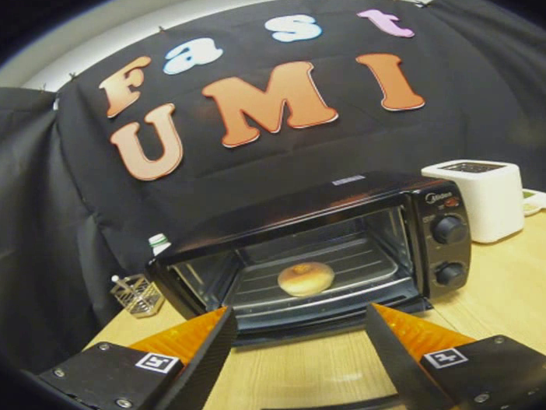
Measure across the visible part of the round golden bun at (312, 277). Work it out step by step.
Actual span ≈ 6.8 cm
Edge pixels: (279, 285), (333, 273)
Apparent span = √((333 − 279)² + (285 − 273)²) = 55 px
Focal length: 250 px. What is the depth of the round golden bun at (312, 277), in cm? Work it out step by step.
Depth = focal length × actual span ÷ apparent span = 250 × 6.8 ÷ 55 = 30.9 cm
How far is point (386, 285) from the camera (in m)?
0.265
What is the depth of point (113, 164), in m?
0.797
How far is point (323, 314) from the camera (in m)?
0.274
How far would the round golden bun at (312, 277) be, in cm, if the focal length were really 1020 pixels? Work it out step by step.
Depth = focal length × actual span ÷ apparent span = 1020 × 6.8 ÷ 55 = 126.1 cm
